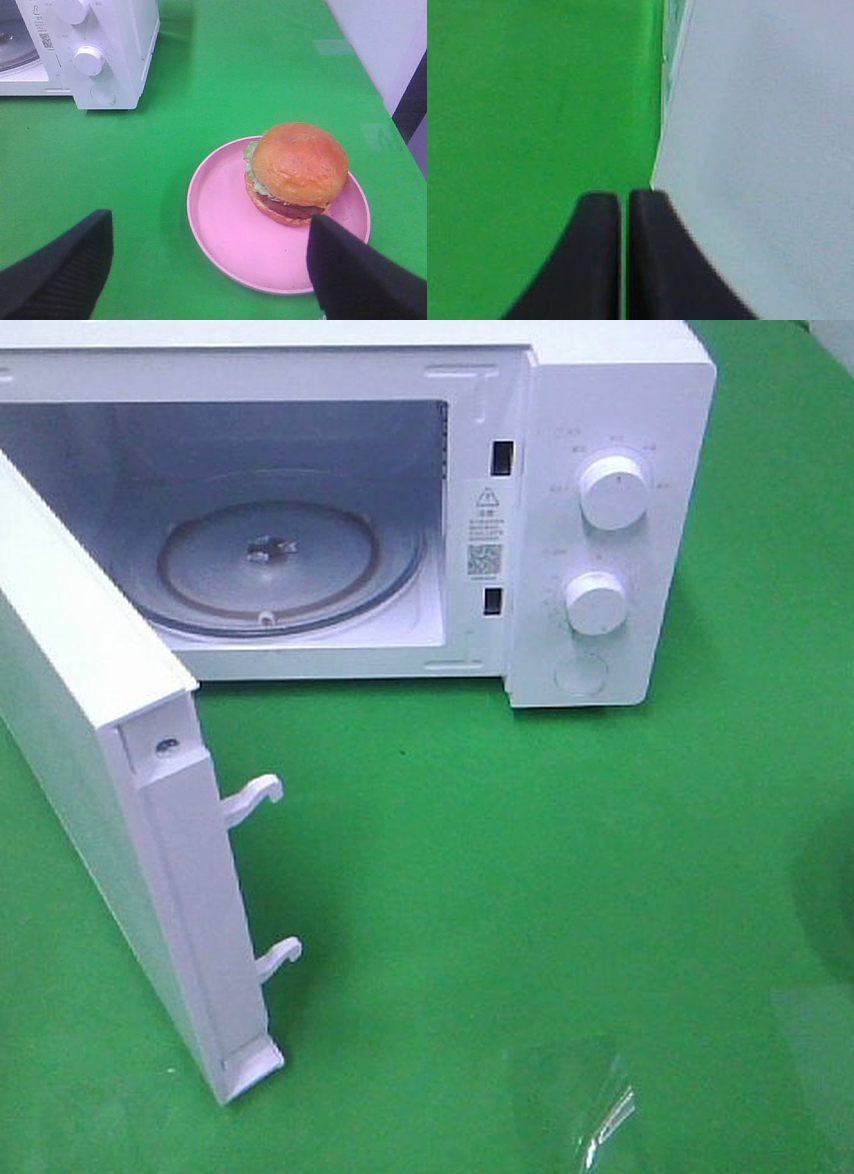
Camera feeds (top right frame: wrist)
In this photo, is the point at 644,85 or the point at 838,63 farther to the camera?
the point at 644,85

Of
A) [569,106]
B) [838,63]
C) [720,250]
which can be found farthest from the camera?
[569,106]

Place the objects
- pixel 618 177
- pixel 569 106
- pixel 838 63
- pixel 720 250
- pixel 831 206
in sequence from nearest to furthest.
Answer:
pixel 838 63, pixel 831 206, pixel 720 250, pixel 618 177, pixel 569 106

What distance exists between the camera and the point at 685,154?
1.605 ft

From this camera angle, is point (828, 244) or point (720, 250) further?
point (720, 250)

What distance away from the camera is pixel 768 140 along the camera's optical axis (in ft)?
1.331

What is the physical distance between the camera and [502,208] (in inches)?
20.95

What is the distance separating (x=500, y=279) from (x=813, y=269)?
0.669ft

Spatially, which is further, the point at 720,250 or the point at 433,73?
the point at 433,73

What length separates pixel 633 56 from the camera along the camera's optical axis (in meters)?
0.677

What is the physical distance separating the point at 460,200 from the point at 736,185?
8.18 inches

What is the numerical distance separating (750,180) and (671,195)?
0.333 feet

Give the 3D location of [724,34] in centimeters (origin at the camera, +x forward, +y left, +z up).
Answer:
(40.8, -4.8, 7.2)

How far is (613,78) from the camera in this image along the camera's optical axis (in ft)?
2.135

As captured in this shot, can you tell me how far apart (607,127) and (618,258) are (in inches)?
19.92

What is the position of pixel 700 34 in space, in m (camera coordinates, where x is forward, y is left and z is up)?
(0.428, -0.036, 0.075)

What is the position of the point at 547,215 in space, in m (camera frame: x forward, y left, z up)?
(0.532, 0.067, -0.040)

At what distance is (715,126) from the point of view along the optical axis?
1.469ft

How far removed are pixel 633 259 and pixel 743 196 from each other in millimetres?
347

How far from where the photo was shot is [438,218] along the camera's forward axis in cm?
51.9

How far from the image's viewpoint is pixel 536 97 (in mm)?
621

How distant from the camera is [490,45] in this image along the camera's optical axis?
661mm

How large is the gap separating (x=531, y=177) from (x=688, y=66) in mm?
170
